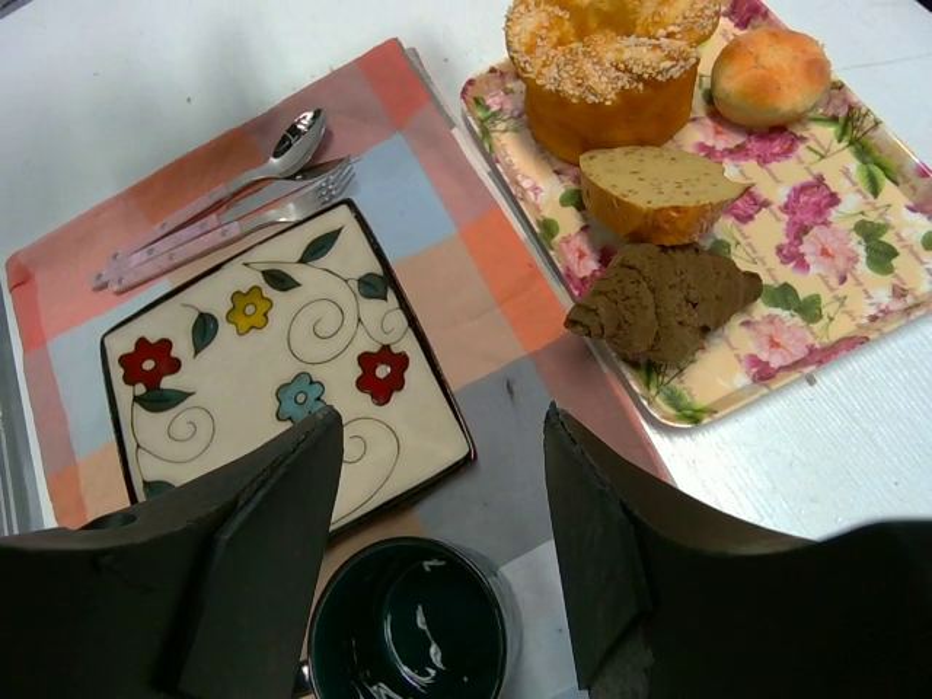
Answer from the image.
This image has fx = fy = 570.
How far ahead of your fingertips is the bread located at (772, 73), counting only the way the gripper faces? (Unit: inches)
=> Approximately 10.6 in.
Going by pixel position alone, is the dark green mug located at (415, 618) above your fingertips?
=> No.
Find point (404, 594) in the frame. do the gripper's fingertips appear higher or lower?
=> Higher.
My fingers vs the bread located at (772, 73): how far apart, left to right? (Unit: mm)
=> Right 189 mm.
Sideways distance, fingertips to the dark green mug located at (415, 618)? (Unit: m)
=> Left 0.021 m.
